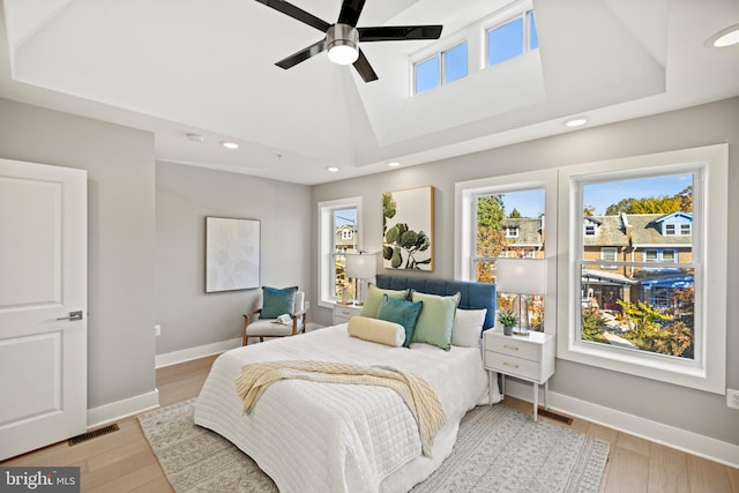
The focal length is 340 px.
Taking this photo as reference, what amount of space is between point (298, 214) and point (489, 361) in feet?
12.0

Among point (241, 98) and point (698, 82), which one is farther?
point (241, 98)

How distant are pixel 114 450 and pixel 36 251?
1.54 metres

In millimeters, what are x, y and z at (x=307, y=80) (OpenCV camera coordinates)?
(-585, -1574, 3199)

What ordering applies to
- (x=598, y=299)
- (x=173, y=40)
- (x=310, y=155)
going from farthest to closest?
(x=310, y=155), (x=598, y=299), (x=173, y=40)

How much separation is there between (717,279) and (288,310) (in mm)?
4161

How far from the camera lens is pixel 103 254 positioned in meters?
2.79

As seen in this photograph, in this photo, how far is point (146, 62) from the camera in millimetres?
2484

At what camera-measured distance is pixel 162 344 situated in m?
4.07

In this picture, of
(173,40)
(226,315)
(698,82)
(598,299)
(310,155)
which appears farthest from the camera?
(226,315)

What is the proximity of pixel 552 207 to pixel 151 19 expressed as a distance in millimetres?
3442

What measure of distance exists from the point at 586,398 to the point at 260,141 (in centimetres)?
376

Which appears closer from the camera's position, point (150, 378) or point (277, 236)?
point (150, 378)

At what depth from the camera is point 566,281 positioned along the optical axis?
2961mm

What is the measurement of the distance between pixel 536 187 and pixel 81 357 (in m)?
4.13

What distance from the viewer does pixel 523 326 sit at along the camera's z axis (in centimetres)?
330

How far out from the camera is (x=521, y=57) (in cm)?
280

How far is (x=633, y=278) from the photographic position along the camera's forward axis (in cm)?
276

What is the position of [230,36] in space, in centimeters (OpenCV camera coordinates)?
(-108, -163, 262)

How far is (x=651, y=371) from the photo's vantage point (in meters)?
2.54

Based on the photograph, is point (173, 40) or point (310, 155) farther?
point (310, 155)

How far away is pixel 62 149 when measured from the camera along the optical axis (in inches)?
103

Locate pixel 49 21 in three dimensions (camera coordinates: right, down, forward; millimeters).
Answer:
(-2008, -1411, 2117)
